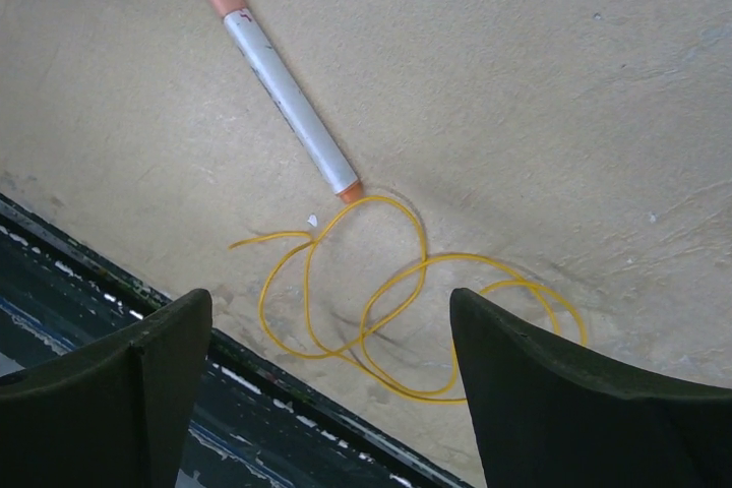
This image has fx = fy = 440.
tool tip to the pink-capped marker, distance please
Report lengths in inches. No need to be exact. approximately 5 inches
